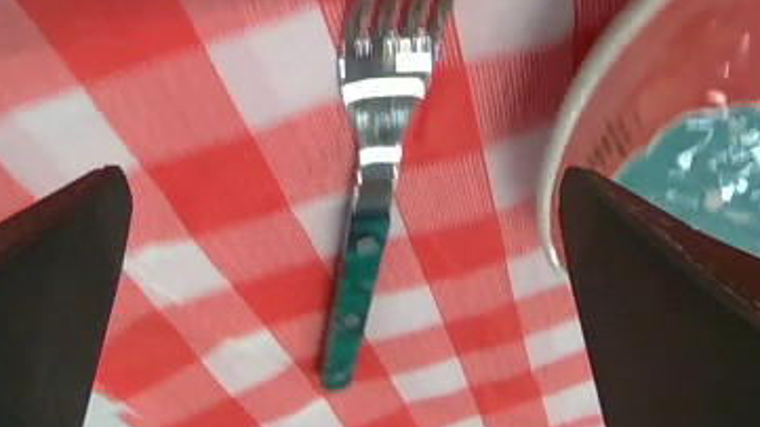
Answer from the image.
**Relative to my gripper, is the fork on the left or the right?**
right

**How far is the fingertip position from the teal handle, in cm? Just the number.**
11.4

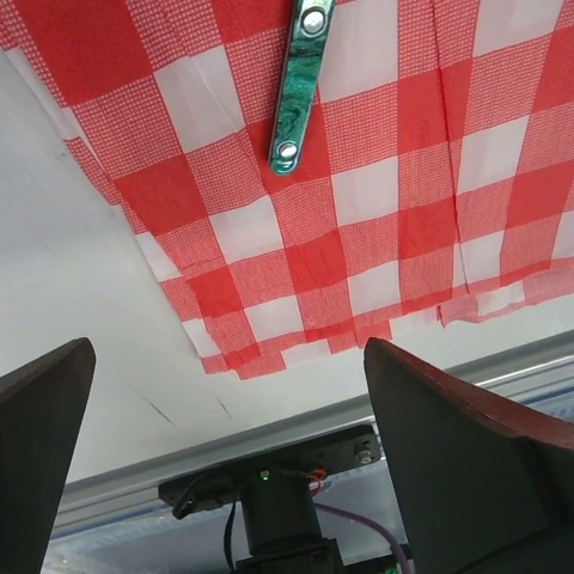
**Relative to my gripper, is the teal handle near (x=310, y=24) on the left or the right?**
right

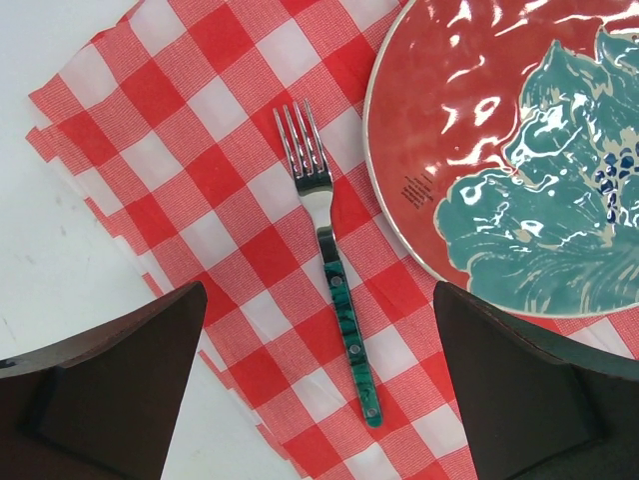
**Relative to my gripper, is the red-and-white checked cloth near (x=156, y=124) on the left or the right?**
left

